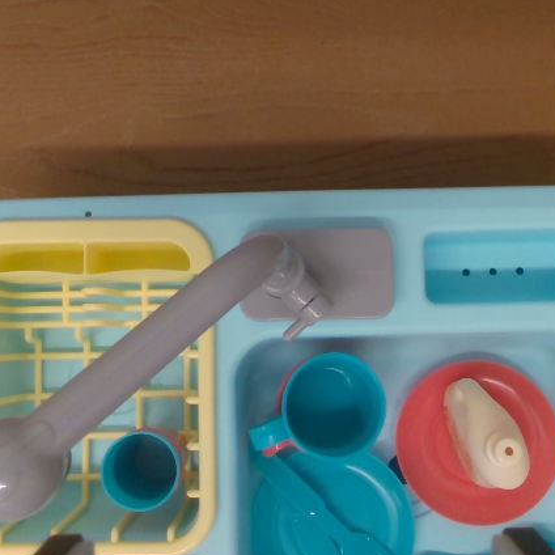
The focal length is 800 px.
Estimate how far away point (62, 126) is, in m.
0.559
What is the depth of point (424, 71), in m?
0.557
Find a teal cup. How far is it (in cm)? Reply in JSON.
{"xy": [331, 405], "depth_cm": 47.9}
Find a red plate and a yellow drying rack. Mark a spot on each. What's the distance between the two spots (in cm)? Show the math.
Red plate: at (432, 470), depth ≈ 48.6 cm
Yellow drying rack: at (34, 278), depth ≈ 46.0 cm
Difference across the image ≈ 26.0 cm
Depth difference = 48.6 - 46.0 = 2.6 cm
Straight-line distance = √(difference across the image² + depth difference²) = √(26.0² + 2.6²) = 26.1 cm
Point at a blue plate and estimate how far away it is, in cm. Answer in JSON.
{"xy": [360, 490], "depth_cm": 48.8}
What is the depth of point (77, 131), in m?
0.558
